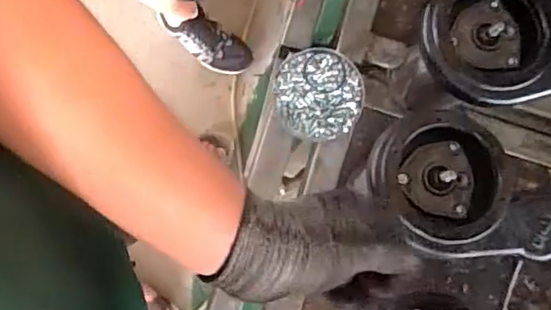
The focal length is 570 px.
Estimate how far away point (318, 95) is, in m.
0.659
